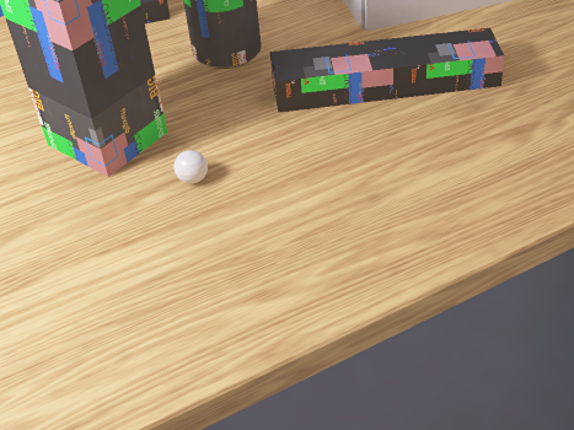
How far is pixel [355, 65] from the ball at [191, 166] (centimeters)?
Answer: 17.4 cm
Of the box at [78, 32] and pixel [493, 43], which sits deeper in the scene?
Answer: pixel [493, 43]
Does the camera see pixel [215, 53] from a shorter distance than pixel [108, 78]?
Answer: no
Depth estimate for the ball at [191, 166], please. (Unit: centimeters)
Answer: 70.9 cm
Find the real distance, not the image one, between the box at [78, 32] and pixel [305, 107]. (Unit: centimeters)
Answer: 21.6 cm
Compute the depth of pixel [355, 65] in camera coordinates. (Unit: centimeters)
Answer: 77.1 cm
What's the camera's distance to pixel [82, 154] (centimeters)?
Answer: 74.4 cm
Say the depth of pixel [11, 79]. (Unit: centimeters)
Answer: 85.1 cm
